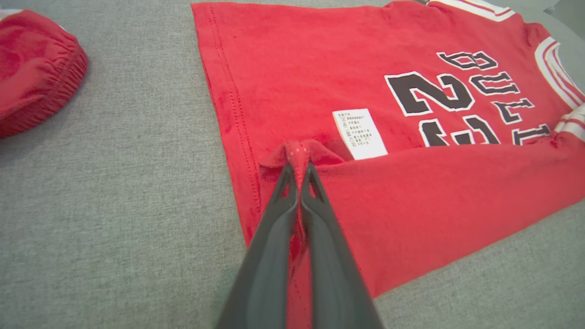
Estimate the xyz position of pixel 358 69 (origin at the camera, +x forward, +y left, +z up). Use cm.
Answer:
(19.7, -5.9, 7.8)

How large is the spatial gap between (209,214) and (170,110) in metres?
0.079

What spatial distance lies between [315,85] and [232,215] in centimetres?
11.9

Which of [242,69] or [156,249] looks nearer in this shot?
[156,249]

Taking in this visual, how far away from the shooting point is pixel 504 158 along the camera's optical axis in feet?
0.554

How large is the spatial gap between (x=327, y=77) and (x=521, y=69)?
0.809ft

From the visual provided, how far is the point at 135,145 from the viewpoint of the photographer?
14.0 centimetres

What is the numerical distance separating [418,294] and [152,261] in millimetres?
155

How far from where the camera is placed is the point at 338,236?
6.9 cm

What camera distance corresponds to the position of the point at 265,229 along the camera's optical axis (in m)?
0.069

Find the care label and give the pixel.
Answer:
(358,133)

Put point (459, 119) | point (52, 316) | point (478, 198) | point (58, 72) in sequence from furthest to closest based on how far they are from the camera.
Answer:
1. point (459, 119)
2. point (478, 198)
3. point (58, 72)
4. point (52, 316)

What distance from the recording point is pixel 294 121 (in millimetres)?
162

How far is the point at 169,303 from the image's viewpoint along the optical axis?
4.38 inches

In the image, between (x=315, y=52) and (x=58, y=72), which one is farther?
(x=315, y=52)

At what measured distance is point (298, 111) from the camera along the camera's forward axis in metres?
0.167

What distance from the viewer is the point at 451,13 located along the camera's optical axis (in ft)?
0.824

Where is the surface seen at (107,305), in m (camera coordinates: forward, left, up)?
(0.107, 0.093, -0.075)
